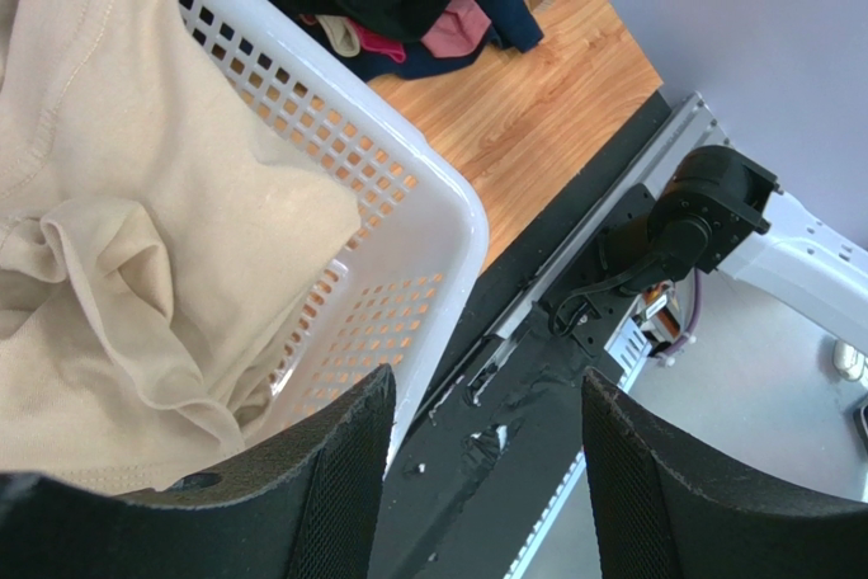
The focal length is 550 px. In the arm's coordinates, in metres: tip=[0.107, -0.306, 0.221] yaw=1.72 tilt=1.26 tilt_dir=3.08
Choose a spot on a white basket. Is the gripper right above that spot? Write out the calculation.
White basket: at (386, 301)
Going straight down, the gripper lands at: (287, 435)
Offset right in the image ≈ 0.036 m
Offset up in the image ≈ 0.077 m
Image right, in the arm's axes = (cos(yaw), sin(yaw)) = (cos(1.72), sin(1.72)) = (-0.149, 0.989)
Image up, in the arm's axes = (-sin(yaw), cos(yaw)) = (-0.989, -0.149)
Move = offset right × image right + offset up × image up = 0.036 × (-0.149, 0.989) + 0.077 × (-0.989, -0.149) = (-0.082, 0.024) m
New position = tip + move = (0.107, -0.306) + (-0.082, 0.024) = (0.025, -0.282) m
Length of the move = √((-0.082)² + 0.024²) = 0.085 m
Lined up (within 0.02 m)? 0.085 ≥ 0.02, so no
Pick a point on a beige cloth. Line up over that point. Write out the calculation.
Beige cloth: at (146, 225)
Going straight down, the gripper lands at: (287, 435)
Offset right in the image ≈ -0.089 m
Offset up in the image ≈ 0.073 m
Image right, in the arm's axes = (cos(yaw), sin(yaw)) = (cos(1.72), sin(1.72)) = (-0.149, 0.989)
Image up, in the arm's axes = (-sin(yaw), cos(yaw)) = (-0.989, -0.149)
Move = offset right × image right + offset up × image up = -0.089 × (-0.149, 0.989) + 0.073 × (-0.989, -0.149) = (-0.059, -0.099) m
New position = tip + move = (0.107, -0.306) + (-0.059, -0.099) = (0.048, -0.405) m
Length of the move = √((-0.059)² + (-0.099)²) = 0.115 m
Lined up before moving (within 0.02 m)? 0.115 ≥ 0.02, so no
